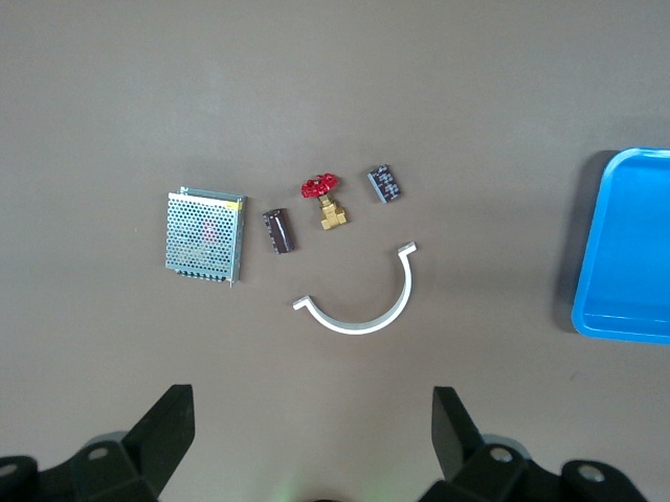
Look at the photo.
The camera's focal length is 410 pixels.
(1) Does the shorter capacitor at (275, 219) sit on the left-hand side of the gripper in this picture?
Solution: yep
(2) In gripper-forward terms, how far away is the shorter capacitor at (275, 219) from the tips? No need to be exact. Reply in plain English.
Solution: 0.42 metres in the pointing direction.
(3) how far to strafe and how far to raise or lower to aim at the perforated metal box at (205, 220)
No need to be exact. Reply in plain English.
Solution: The offset is 0.17 metres left and 0.08 metres up.
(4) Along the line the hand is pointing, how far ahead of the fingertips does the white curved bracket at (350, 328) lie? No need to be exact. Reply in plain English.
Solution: The white curved bracket at (350, 328) is 0.44 metres ahead.
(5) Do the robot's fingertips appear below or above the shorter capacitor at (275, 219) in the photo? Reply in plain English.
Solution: The robot's fingertips appear below the shorter capacitor at (275, 219) in the photo.
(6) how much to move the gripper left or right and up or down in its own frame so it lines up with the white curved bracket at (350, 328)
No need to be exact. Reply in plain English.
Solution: The alignment correction needed for the white curved bracket at (350, 328) in the gripper frame is 0.03 metres right and 0.09 metres down.
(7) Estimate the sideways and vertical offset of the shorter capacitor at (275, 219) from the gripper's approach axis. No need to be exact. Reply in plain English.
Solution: The sideways and vertical offset from the gripper's axis to the shorter capacitor at (275, 219) is 0.08 metres left and 0.08 metres up.
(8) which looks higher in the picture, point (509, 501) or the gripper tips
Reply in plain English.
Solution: The gripper tips are higher in the picture.
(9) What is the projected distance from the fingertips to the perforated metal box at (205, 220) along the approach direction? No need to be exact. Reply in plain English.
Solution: The perforated metal box at (205, 220) is 0.41 metres ahead.
